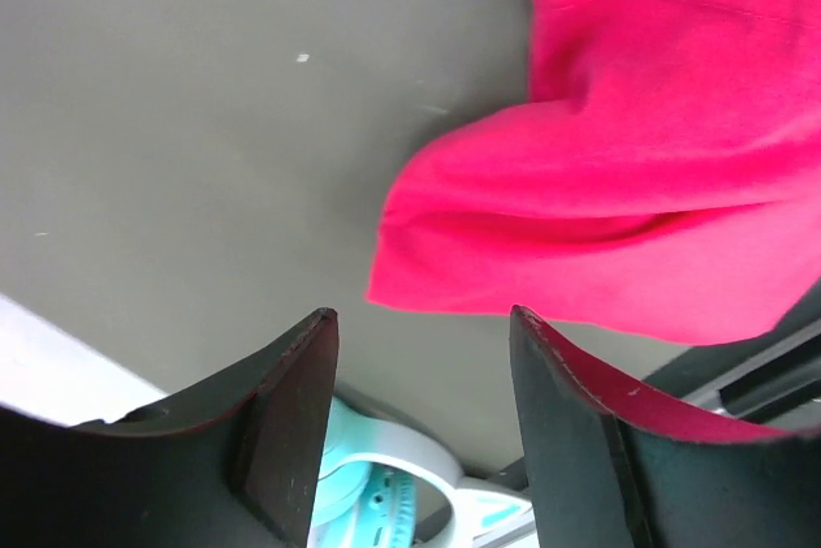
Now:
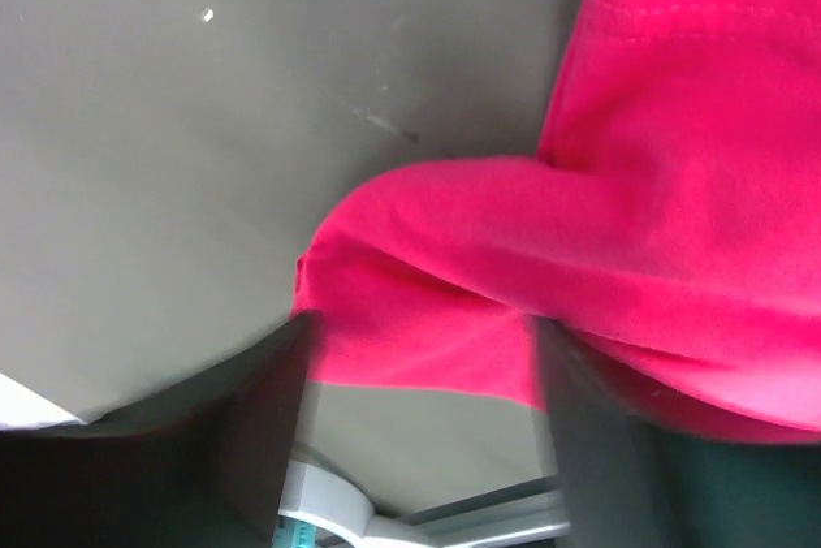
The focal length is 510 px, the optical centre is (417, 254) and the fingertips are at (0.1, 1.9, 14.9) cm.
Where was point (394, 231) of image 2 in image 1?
[439, 179]
